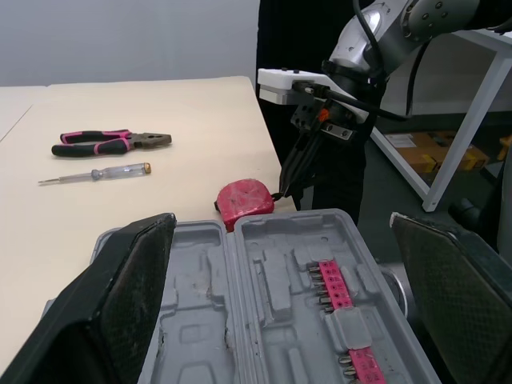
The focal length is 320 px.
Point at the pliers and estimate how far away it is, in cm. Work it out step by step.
Pixel: (110, 142)
Edges: (53, 146), (171, 137)
Apparent span = √((171 − 53)² + (146 − 137)²) = 118 px
Real span ≈ 15.2 cm
Distance = focal length × real span / apparent span = 320 × 15.2 / 118 = 41.2 cm
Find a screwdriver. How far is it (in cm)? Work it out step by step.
Pixel: (136, 170)
Edges: (38, 183), (150, 168)
Apparent span = √((150 − 38)² + (183 − 168)²) = 113 px
Real span ≈ 13.3 cm
Distance = focal length × real span / apparent span = 320 × 13.3 / 113 = 37.7 cm
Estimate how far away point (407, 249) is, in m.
0.094
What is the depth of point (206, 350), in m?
0.229
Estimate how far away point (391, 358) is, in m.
0.228
